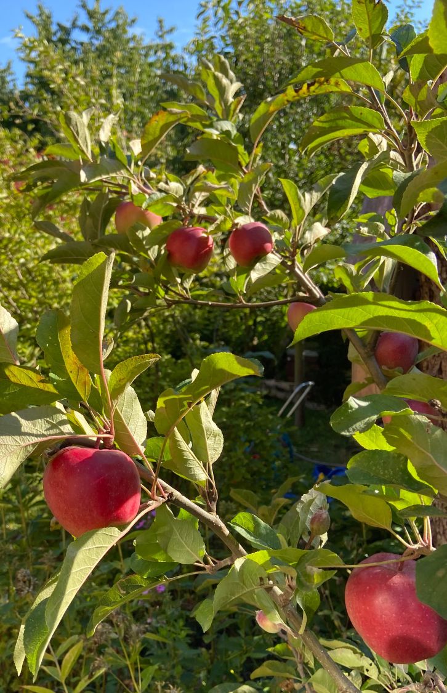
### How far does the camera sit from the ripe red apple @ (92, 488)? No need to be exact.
60 cm

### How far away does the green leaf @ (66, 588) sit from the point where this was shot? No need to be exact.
54 cm

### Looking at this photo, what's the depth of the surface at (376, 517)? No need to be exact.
68 cm

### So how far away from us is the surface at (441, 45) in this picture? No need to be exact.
66 cm

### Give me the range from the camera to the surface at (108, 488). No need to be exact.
61 cm

